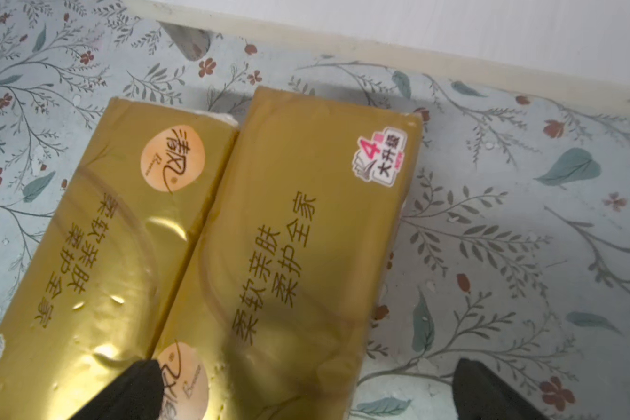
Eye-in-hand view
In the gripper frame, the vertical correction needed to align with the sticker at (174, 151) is 40 millimeters up.
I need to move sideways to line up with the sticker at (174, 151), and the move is 65 millimeters to the left.
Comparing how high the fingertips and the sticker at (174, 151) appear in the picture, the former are lower.
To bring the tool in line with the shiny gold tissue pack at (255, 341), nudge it left.
